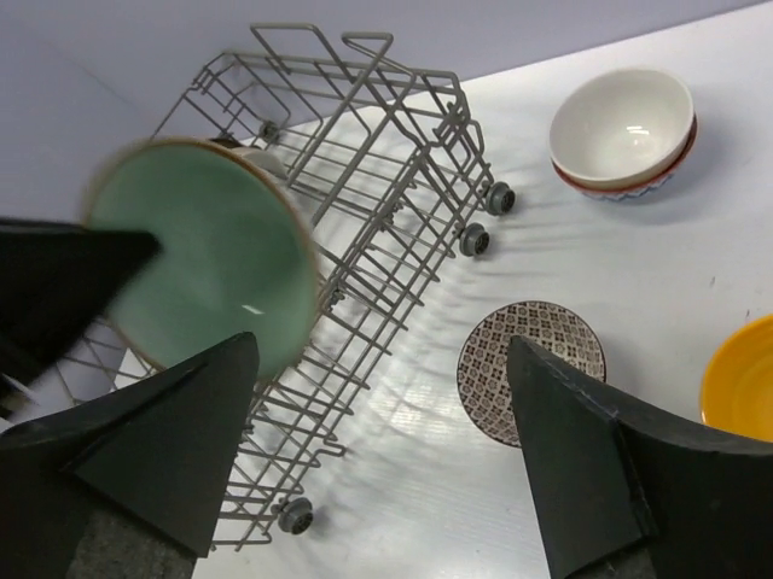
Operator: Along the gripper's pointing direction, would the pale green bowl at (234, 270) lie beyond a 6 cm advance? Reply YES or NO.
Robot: YES.
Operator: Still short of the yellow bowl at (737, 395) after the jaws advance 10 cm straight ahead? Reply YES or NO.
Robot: NO.
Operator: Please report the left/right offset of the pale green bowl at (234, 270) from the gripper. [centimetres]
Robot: Left by 8.0 cm.
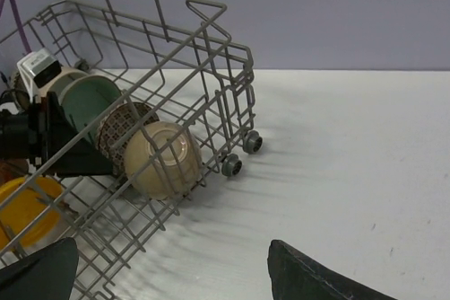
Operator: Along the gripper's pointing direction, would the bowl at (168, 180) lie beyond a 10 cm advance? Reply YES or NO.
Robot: YES.
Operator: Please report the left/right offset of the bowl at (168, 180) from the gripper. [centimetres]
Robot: Left by 1.4 cm.
